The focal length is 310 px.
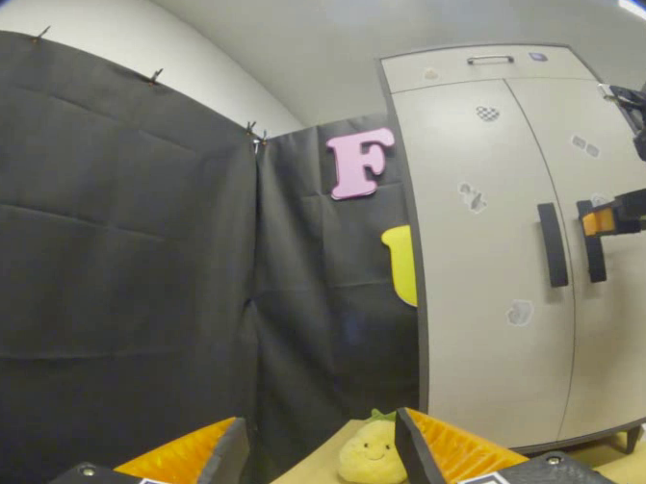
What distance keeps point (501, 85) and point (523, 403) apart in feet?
2.340

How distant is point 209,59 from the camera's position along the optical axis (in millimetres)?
1847

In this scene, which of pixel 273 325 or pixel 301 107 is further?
pixel 301 107

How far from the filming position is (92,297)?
63.6 cm

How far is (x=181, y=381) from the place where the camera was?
808mm

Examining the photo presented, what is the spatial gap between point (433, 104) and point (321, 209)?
0.766 metres

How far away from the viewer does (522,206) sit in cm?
45.3

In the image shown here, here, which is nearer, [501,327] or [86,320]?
[501,327]

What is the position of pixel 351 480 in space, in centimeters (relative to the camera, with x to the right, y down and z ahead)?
(7.1, 61.0, 49.7)

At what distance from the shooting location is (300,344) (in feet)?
3.800

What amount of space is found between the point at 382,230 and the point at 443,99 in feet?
2.159

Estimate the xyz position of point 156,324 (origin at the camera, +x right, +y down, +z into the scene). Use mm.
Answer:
(-502, 274, 797)

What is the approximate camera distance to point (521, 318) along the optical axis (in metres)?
0.417

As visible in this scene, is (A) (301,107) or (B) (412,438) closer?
(B) (412,438)

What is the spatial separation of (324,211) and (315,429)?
1062 millimetres

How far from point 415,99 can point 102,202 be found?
0.864 meters

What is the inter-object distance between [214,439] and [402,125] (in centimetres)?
66.0

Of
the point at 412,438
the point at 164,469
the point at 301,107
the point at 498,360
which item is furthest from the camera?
the point at 301,107

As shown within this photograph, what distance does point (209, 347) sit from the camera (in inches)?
37.33

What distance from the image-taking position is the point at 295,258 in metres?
1.233

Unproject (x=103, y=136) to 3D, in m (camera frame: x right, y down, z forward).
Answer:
(-0.664, -0.388, 0.718)

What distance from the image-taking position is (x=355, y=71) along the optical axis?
2440 mm

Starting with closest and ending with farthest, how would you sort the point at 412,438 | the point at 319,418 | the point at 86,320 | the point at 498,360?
the point at 412,438 → the point at 498,360 → the point at 86,320 → the point at 319,418
